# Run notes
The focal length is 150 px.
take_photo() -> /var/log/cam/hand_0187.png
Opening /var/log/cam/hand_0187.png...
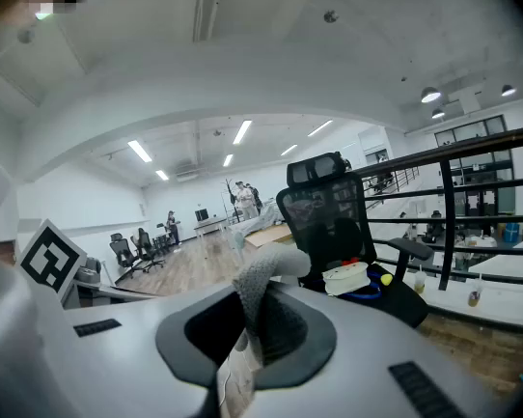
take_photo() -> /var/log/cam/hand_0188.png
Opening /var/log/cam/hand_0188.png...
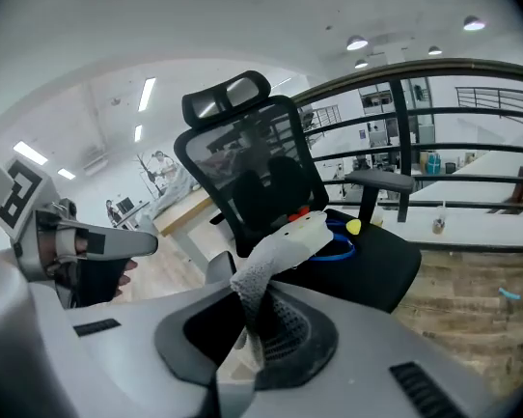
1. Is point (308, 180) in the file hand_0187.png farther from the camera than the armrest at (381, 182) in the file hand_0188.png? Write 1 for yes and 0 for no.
1
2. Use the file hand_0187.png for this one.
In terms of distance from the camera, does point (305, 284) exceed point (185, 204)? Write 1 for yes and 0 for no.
0
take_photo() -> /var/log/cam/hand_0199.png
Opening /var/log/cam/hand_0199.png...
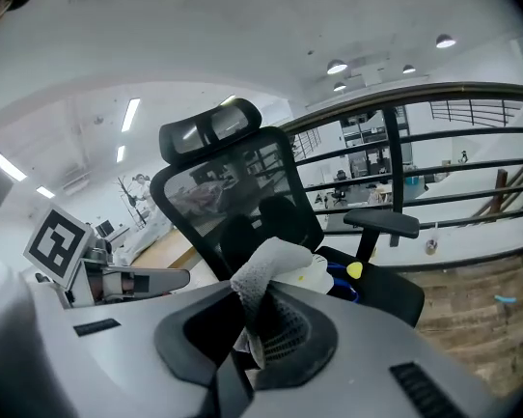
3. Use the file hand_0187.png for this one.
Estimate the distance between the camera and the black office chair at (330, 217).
0.79 m
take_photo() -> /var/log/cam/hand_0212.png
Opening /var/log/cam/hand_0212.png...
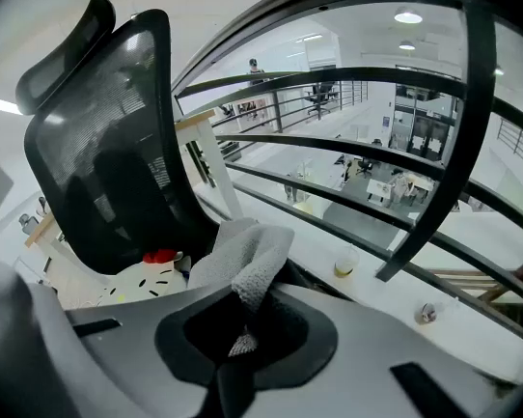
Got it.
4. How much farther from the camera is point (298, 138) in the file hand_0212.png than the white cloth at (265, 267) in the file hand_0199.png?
0.34 m
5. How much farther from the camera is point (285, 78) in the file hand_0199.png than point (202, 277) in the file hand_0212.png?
2.81 m
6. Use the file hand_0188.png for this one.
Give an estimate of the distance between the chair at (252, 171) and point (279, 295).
0.51 m
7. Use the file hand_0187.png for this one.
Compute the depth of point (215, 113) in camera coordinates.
1.54 m
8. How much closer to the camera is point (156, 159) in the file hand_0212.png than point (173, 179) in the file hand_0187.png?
4.43 m
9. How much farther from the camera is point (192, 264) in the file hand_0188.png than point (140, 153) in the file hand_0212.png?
1.27 m
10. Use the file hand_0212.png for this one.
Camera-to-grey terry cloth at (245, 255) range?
0.13 m
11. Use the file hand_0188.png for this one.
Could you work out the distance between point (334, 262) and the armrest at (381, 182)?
0.30 m
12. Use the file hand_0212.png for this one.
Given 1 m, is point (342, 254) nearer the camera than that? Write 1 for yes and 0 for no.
1
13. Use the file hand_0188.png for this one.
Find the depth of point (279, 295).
0.08 m
